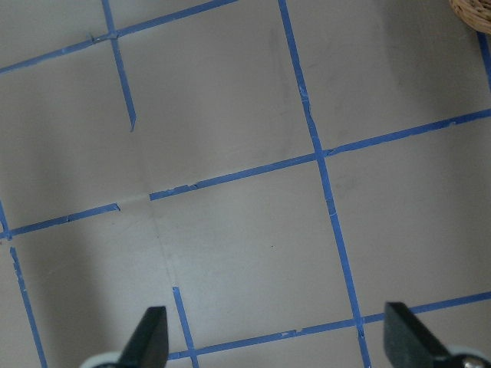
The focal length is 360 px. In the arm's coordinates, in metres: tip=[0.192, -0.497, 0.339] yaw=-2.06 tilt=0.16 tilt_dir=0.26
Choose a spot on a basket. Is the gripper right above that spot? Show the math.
Basket: pixel (474, 11)
Where the gripper would land: (283, 225)
Gap right in the image ≈ 0.217 m
Gap up in the image ≈ 0.241 m
Image right, in the arm's axes = (cos(yaw), sin(yaw)) = (cos(-2.06), sin(-2.06)) = (-0.470, -0.883)
Image up, in the arm's axes = (-sin(yaw), cos(yaw)) = (0.883, -0.470)
Move = gap right × image right + gap up × image up = 0.217 × (-0.470, -0.883) + 0.241 × (0.883, -0.470) = (0.111, -0.305) m
Goal = tip + move = (0.192, -0.497) + (0.111, -0.305) = (0.303, -0.802) m
Distance to move = √(0.111² + (-0.305)²) = 0.325 m
Lined up (within 0.02 m)? 0.325 ≥ 0.02, so no
